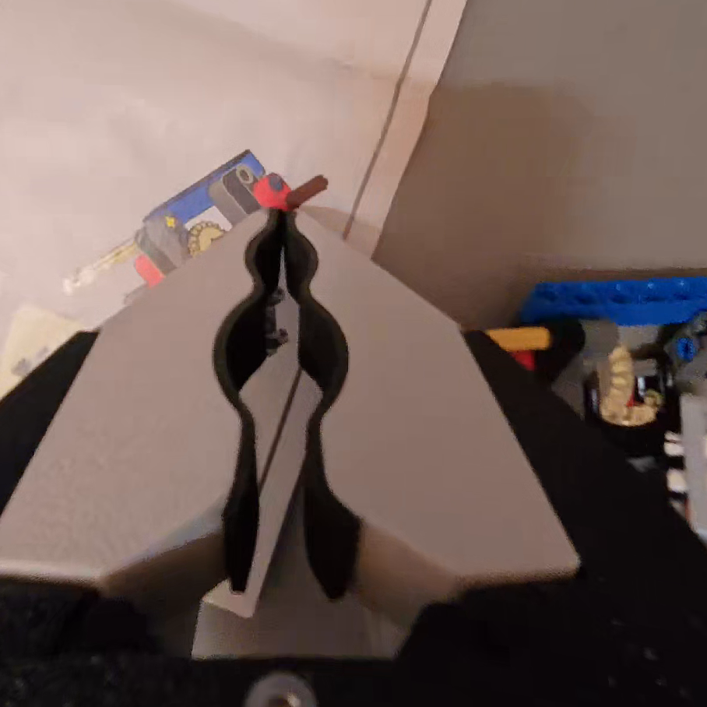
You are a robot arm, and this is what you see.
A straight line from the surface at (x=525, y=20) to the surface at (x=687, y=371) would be 9.2 centimetres long.
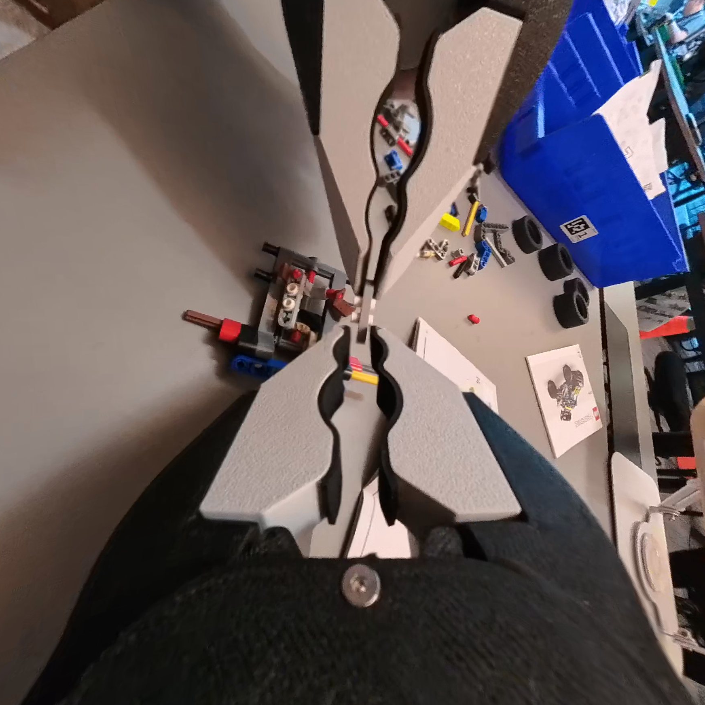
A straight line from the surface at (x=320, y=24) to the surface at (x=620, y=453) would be 53.4 centimetres long.
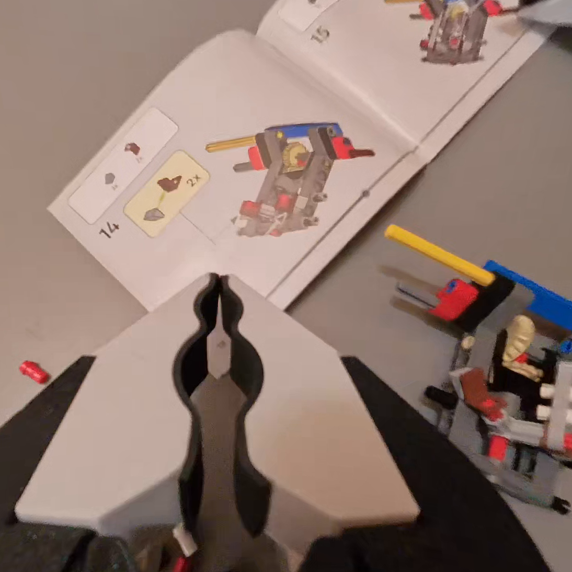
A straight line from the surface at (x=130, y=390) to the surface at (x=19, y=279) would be 11.1 centimetres long.
